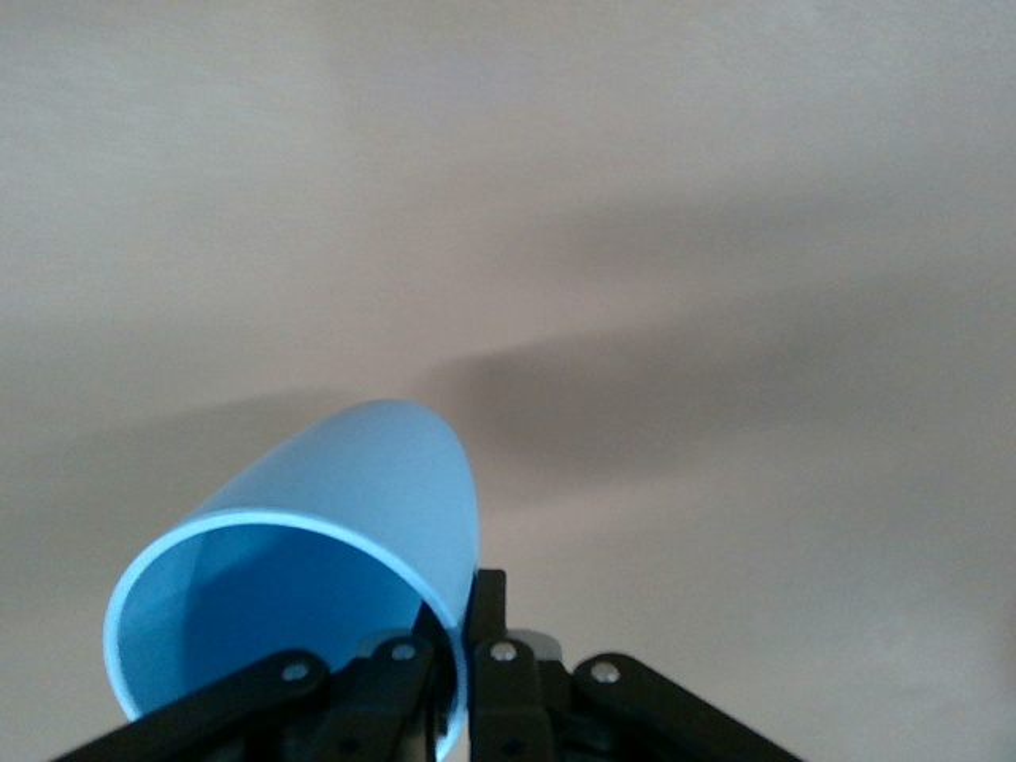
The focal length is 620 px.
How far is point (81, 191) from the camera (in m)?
0.26
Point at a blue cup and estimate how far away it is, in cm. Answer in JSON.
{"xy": [319, 551], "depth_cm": 20.2}
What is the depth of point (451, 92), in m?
0.26
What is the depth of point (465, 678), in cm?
12.8
